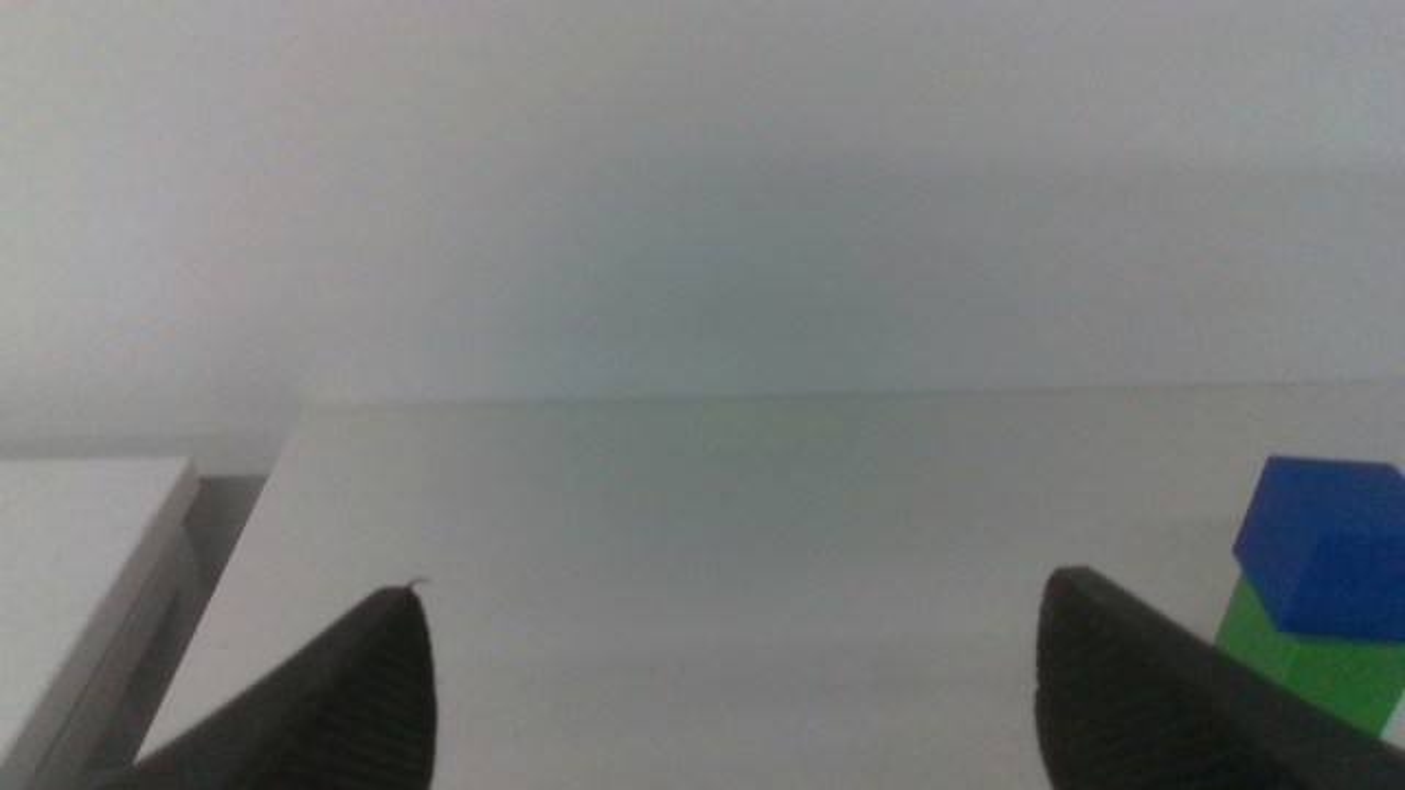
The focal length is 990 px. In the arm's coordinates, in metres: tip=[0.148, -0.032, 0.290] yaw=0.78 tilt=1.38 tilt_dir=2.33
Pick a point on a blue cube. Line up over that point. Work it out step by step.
Blue cube: pixel (1320, 545)
Going straight down, the gripper lands: below the image
Error right in the image ~ 0.229 m
Error up in the image ~ 0.194 m
Image right, in the arm's axes = (cos(yaw), sin(yaw)) = (cos(0.78), sin(0.78)) = (0.711, 0.703)
Image up, in the arm's axes = (-sin(yaw), cos(yaw)) = (-0.703, 0.711)
Move = error right * image right + error up * image up = 0.229 * (0.711, 0.703) + 0.194 * (-0.703, 0.711) = (0.026, 0.299) m
New position = tip + move = (0.148, -0.032) + (0.026, 0.299) = (0.174, 0.267) m
Distance to move = sqrt(0.026**2 + 0.299**2) = 0.300 m
Already lined up (within 0.02 m)? 0.300 >= 0.02, so no
